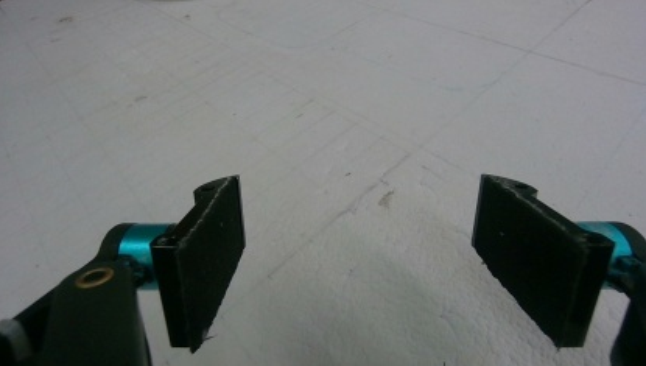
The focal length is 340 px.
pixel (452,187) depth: 0.16 metres
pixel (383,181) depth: 0.17 metres
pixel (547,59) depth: 0.22 metres
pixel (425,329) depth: 0.12 metres
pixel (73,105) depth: 0.26 metres
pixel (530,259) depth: 0.08 metres
